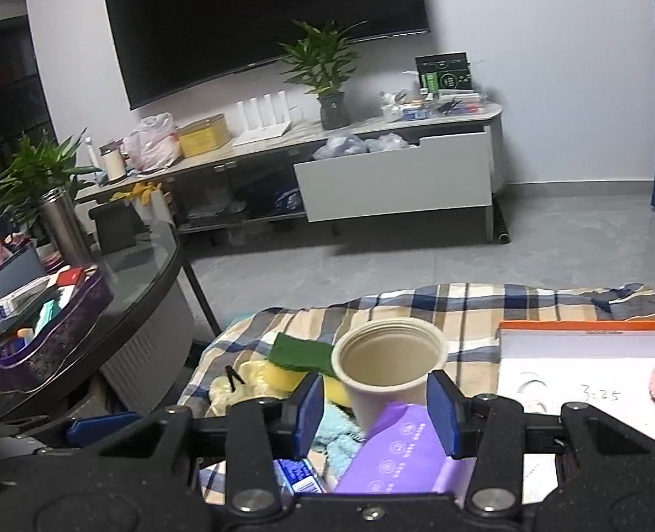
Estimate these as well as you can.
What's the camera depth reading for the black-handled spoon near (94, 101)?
I'd need a view that shows the black-handled spoon, and this one doesn't.
Can you see the cup?
yes
Where in the image do you see any box, and how far from the camera (in millimetres)?
(608, 326), 337 millimeters
